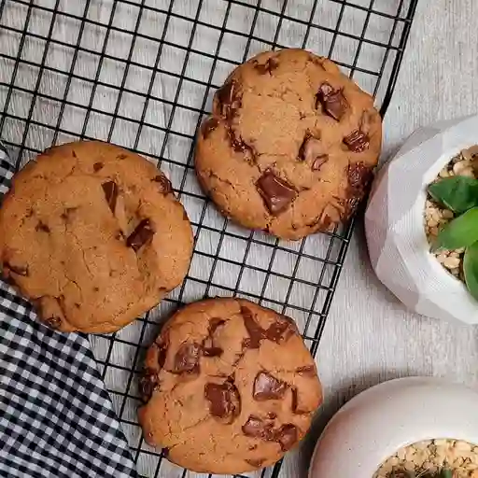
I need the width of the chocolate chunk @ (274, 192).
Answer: 0.021 meters
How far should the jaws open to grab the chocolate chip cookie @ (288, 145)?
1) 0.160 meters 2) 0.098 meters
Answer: 2
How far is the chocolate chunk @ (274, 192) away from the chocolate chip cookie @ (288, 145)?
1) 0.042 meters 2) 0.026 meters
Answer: 2
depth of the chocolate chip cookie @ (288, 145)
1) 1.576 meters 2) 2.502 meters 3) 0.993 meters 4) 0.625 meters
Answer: 4
